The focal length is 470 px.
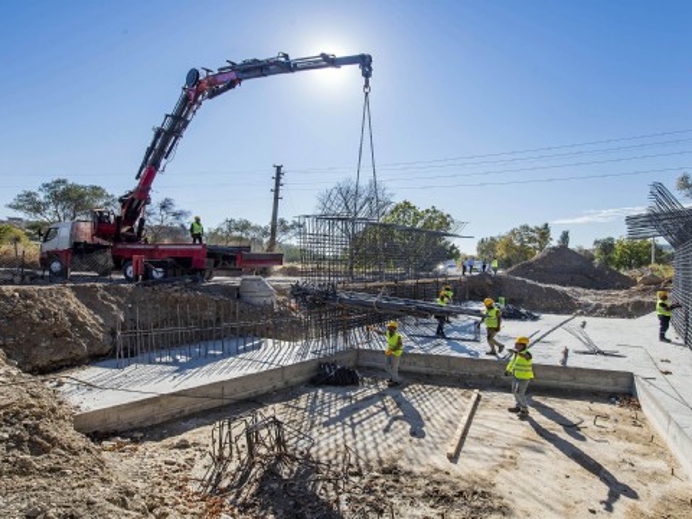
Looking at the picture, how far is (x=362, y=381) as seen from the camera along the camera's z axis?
9832 millimetres

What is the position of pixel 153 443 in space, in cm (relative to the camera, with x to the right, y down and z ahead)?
(-262, 252, 656)

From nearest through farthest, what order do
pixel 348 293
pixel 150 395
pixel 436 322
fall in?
pixel 150 395
pixel 348 293
pixel 436 322

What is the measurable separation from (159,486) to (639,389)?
780 centimetres

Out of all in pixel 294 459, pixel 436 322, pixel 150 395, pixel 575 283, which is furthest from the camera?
pixel 575 283

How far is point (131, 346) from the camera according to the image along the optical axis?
10.6 metres

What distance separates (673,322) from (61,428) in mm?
14837

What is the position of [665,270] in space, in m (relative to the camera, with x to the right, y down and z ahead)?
(24.37, 0.83, 34.25)

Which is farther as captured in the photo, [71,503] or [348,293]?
[348,293]

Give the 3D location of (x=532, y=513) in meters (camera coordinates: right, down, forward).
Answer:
(1.94, 2.64, 4.73)

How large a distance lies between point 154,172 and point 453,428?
1201cm

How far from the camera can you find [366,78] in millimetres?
11731

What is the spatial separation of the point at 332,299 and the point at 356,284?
109 inches

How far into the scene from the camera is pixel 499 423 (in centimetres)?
744

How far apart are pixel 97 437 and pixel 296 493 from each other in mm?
3054

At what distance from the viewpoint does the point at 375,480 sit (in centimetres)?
549

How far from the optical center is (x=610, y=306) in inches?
816

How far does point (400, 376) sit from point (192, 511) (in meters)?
6.25

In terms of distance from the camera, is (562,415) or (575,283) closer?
(562,415)

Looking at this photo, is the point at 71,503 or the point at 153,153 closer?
the point at 71,503

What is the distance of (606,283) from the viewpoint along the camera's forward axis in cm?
3056

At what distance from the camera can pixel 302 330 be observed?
11.4 metres

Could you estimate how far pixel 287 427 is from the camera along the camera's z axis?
721cm
